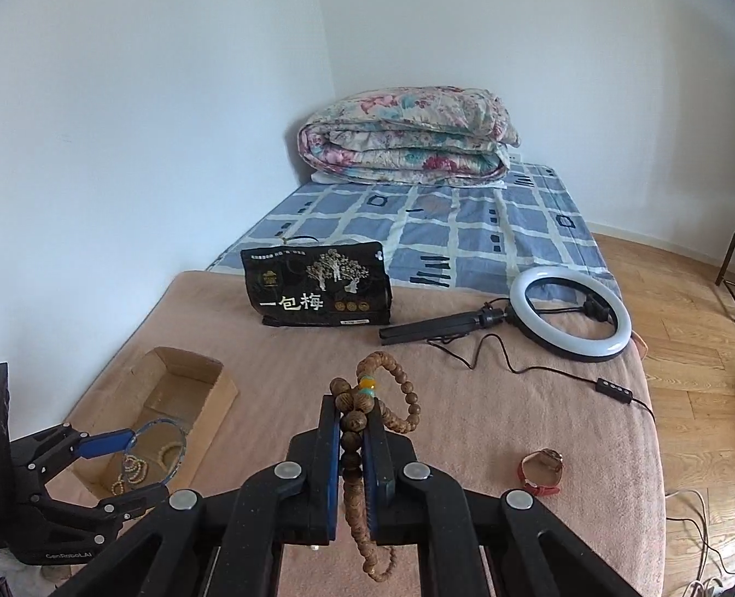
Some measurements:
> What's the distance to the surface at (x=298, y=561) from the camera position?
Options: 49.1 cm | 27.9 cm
27.9 cm
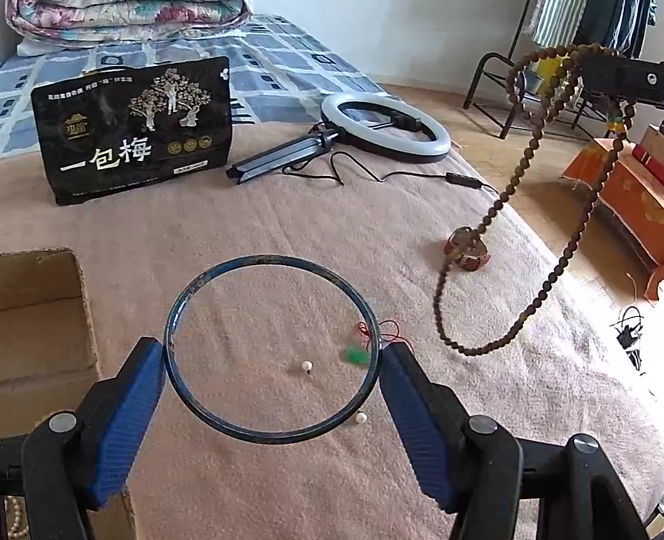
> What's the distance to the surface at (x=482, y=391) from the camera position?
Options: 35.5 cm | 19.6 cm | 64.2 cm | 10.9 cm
35.5 cm
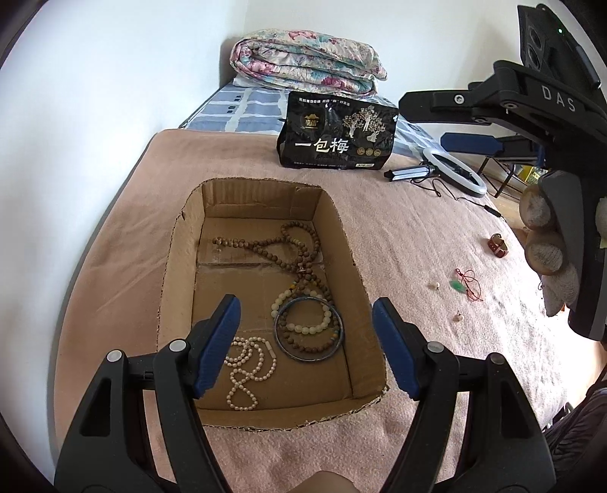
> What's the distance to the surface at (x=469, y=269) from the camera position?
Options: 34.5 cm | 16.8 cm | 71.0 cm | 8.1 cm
34.5 cm
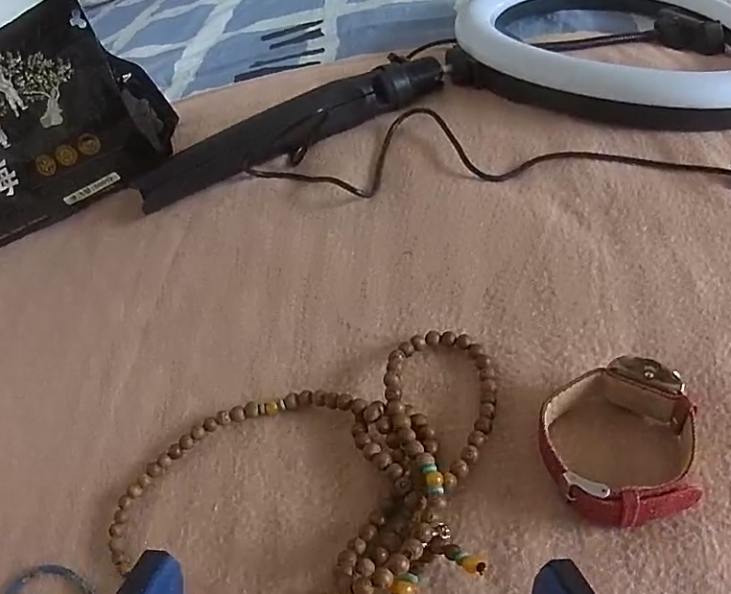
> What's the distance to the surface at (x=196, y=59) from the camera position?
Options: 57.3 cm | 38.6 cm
57.3 cm
